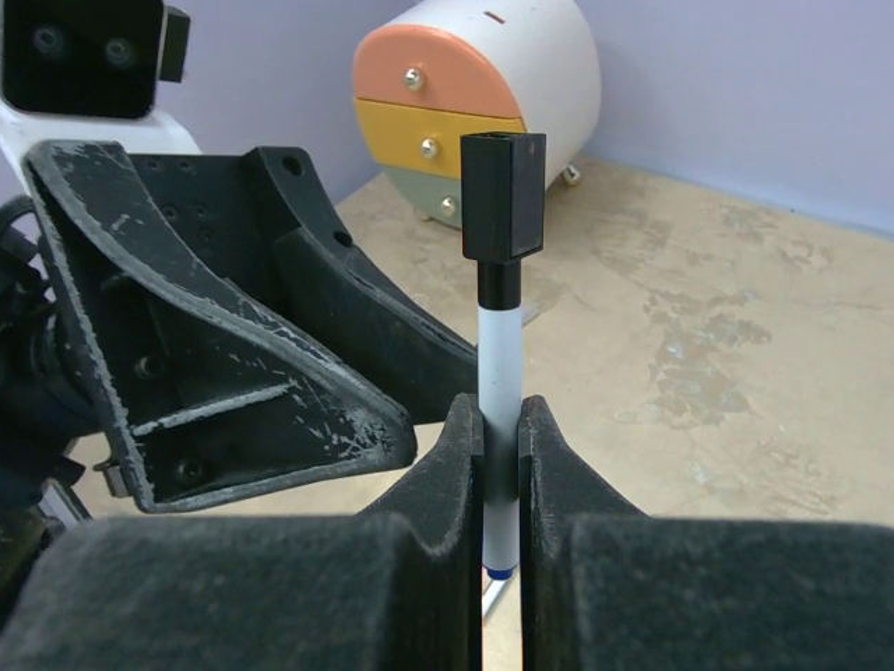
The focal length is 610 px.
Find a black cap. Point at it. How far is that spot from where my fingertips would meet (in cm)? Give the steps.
Where the fingertips would meet: pixel (503, 408), depth ≈ 15.0 cm
Black cap: pixel (500, 154), depth ≈ 10.4 cm
Ahead = object depth - fingertip depth = 10.4 - 15.0 = -4.6 cm
Right of the fingertips ≈ 0.0 cm
Down from the fingertips ≈ -4.9 cm
Total distance = √(ahead² + right² + down²) = √((-4.6)² + 0.0² + (-4.9)²) = 6.7 cm
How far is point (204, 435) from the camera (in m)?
0.16
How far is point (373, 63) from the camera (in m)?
0.62
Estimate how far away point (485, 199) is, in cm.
10.8
